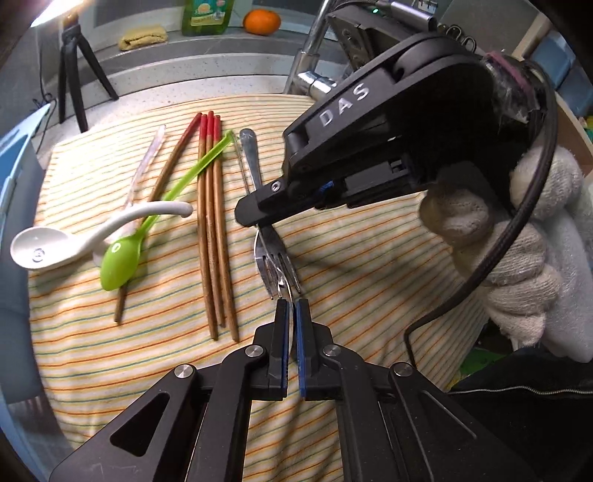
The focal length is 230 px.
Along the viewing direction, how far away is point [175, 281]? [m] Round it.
0.14 metres
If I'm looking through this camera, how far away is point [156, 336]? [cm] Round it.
12 centimetres
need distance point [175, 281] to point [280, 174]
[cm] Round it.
13 centimetres
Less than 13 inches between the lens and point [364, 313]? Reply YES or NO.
YES
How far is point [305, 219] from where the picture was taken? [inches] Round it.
7 inches
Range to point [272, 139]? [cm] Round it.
22 centimetres
